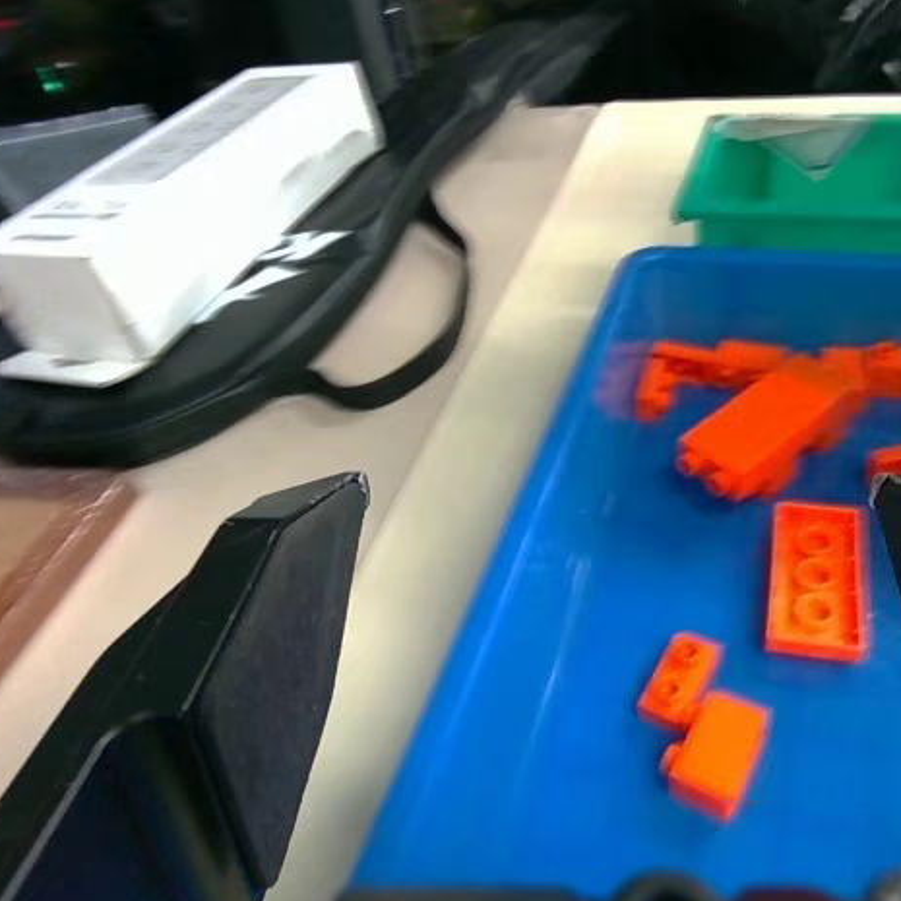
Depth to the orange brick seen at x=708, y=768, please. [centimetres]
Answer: It's about 20.6 cm away.
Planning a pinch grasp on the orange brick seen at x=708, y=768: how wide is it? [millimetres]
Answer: It's about 20 mm across.
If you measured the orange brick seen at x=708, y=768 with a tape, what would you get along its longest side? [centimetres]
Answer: 3.1 cm end to end.
